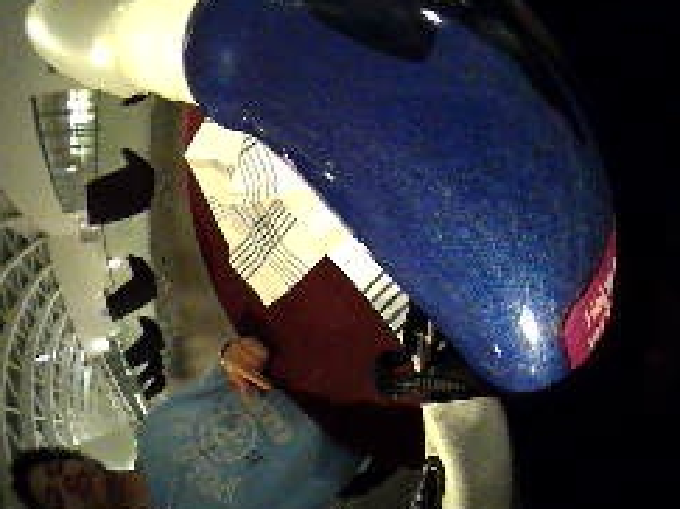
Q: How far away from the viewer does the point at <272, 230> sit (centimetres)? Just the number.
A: 27.5
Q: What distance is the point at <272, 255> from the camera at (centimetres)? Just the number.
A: 28.6
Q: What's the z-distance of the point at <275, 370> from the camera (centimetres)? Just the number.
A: 35.1
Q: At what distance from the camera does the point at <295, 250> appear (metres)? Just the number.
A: 0.268
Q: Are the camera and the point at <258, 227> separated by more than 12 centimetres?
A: yes
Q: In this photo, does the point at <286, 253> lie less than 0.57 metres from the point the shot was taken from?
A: yes
